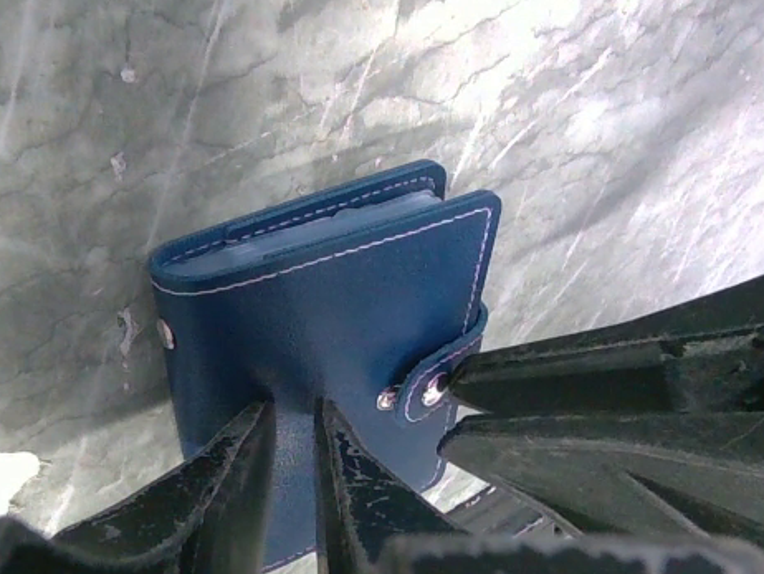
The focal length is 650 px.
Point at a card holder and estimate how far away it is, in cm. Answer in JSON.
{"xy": [354, 310], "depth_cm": 13.9}
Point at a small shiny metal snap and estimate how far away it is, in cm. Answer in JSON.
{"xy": [435, 389], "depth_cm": 16.9}
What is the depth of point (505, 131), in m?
0.166
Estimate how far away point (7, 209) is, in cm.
10.3
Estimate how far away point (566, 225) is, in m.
0.210
